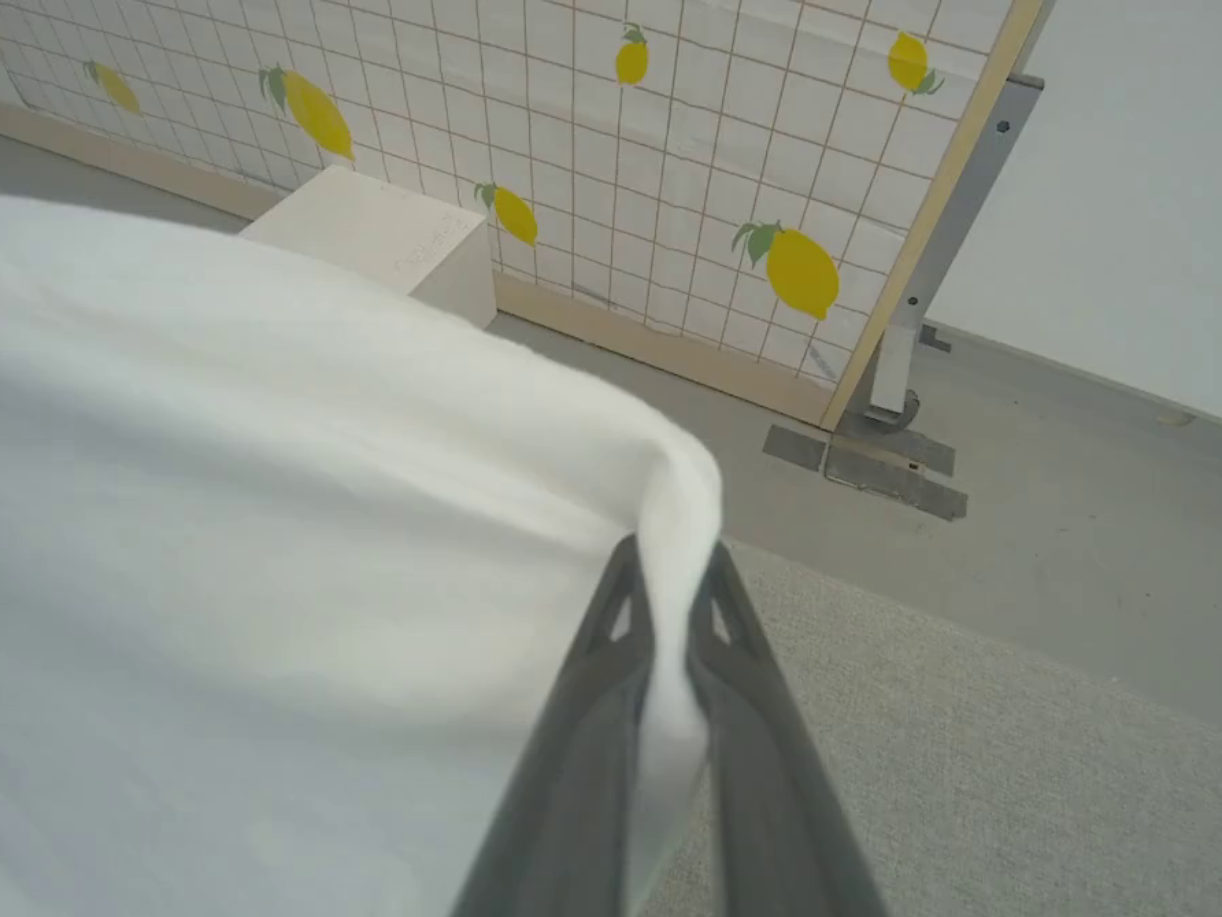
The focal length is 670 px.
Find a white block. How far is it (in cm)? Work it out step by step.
Position in the image: (373, 228)
Opposite edges: (288, 197), (491, 275)
Size in the image = sqrt((491 - 288)**2 + (275 - 197)**2) = 217 px
True size ~ 25.1 cm
Distance = focal length * true size / size in the image = 670 * 25.1 / 217 = 77.5 cm
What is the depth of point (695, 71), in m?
0.585
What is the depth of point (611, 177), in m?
0.695
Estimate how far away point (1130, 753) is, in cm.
28.6
